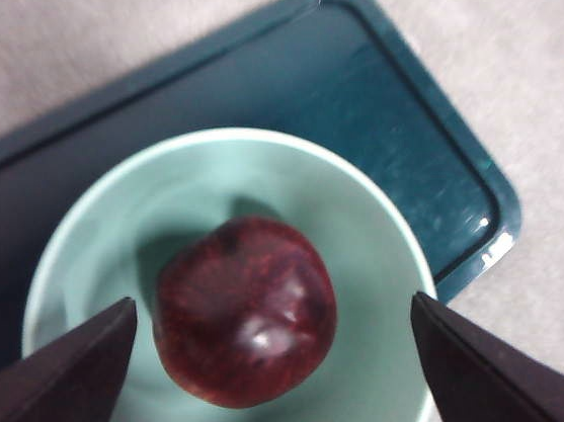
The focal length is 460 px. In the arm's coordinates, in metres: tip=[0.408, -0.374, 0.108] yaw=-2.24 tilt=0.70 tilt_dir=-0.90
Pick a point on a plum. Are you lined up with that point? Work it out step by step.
Plum: at (245, 312)
Where the gripper would land if lowered straight down: (269, 311)
Offset right in the image ≈ -0.008 m
Offset up in the image ≈ 0.000 m
Image right, in the arm's axes = (cos(yaw), sin(yaw)) = (cos(-2.24), sin(-2.24)) = (-0.620, -0.784)
Image up, in the arm's axes = (-sin(yaw), cos(yaw)) = (0.784, -0.620)
Move = offset right × image right + offset up × image up = -0.008 × (-0.620, -0.784) + 0.000 × (0.784, -0.620) = (0.005, 0.006) m
New position = tip + move = (0.408, -0.374) + (0.005, 0.006) = (0.413, -0.368) m
Length of the move = √(0.005² + 0.006²) = 0.008 m
Lined up (within 0.02 m)? 0.008 < 0.02, so yes
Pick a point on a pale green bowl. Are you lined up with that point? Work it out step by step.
Pale green bowl: at (370, 247)
Where the gripper would land if lowered straight down: (269, 311)
Offset right in the image ≈ 0.039 m
Offset up in the image ≈ 0.025 m
Image right, in the arm's axes = (cos(yaw), sin(yaw)) = (cos(-2.24), sin(-2.24)) = (-0.620, -0.784)
Image up, in the arm's axes = (-sin(yaw), cos(yaw)) = (0.784, -0.620)
Move = offset right × image right + offset up × image up = 0.039 × (-0.620, -0.784) + 0.025 × (0.784, -0.620) = (-0.005, -0.046) m
New position = tip + move = (0.408, -0.374) + (-0.005, -0.046) = (0.403, -0.420) m
Length of the move = √((-0.005)² + (-0.046)²) = 0.046 m
Lined up (within 0.02 m)? 0.046 ≥ 0.02, so no
